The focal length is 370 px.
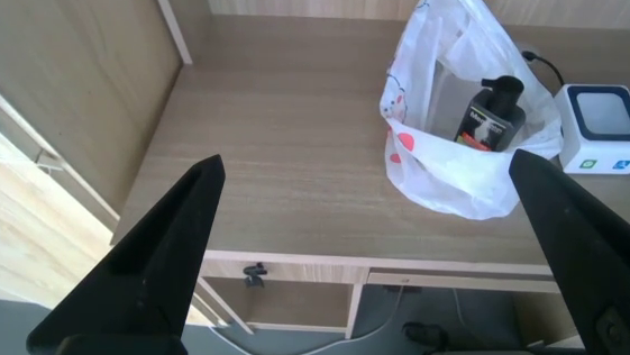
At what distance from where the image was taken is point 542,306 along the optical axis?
91.6 centimetres

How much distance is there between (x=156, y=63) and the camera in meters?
0.560

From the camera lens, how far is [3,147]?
0.367 meters

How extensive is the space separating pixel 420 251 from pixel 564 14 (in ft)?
1.769

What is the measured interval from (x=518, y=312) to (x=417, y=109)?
846mm

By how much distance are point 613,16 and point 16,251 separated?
3.634 feet

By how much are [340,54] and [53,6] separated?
401mm

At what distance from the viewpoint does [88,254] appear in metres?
0.613

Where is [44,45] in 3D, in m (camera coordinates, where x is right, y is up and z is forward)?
(-0.261, 0.127, 0.370)

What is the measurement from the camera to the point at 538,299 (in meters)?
0.942

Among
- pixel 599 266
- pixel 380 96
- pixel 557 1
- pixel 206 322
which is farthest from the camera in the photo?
pixel 206 322

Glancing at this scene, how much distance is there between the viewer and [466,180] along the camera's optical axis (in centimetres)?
40.8

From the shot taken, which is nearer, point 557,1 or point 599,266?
point 599,266

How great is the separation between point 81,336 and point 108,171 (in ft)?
1.524

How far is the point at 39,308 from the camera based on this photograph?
1163mm

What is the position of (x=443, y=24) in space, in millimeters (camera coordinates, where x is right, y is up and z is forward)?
(188, 226, 543)

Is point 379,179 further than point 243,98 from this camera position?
No

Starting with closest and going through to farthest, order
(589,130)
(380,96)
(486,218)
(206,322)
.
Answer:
1. (486,218)
2. (589,130)
3. (380,96)
4. (206,322)

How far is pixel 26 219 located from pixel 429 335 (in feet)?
3.143

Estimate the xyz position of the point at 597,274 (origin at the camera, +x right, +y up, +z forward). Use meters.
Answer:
(0.066, -0.023, 0.084)

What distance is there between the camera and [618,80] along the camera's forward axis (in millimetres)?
595

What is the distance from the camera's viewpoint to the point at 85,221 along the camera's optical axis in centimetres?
49.4

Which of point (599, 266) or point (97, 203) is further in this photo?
point (97, 203)
